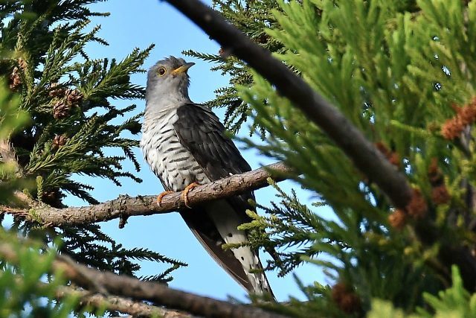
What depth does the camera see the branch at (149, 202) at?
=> 1201 mm.
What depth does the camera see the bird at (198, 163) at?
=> 1439 mm.
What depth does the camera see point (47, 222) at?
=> 1156 mm.
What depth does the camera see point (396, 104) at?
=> 776 mm.
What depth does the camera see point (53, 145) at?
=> 1188 mm.
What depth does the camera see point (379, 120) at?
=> 752 mm.
